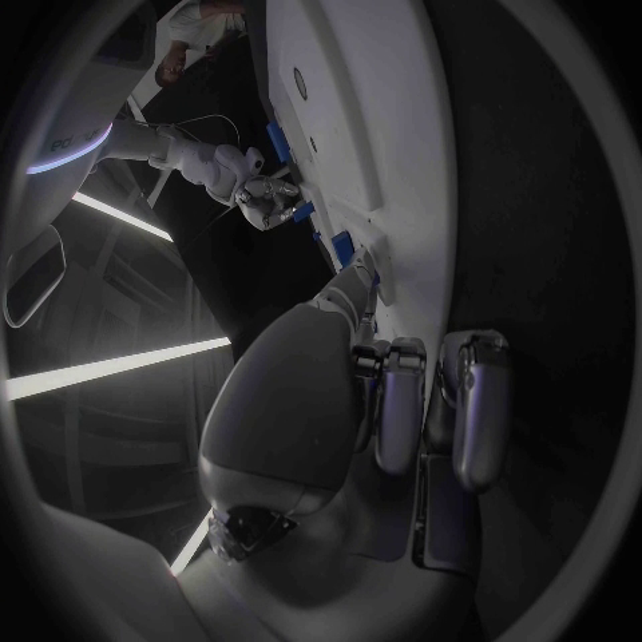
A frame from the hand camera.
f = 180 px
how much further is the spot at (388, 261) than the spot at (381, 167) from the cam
42mm
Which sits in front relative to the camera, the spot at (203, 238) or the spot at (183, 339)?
the spot at (203, 238)
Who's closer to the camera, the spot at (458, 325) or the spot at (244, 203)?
the spot at (458, 325)
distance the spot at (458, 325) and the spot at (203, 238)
1478mm
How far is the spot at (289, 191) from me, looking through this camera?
343mm
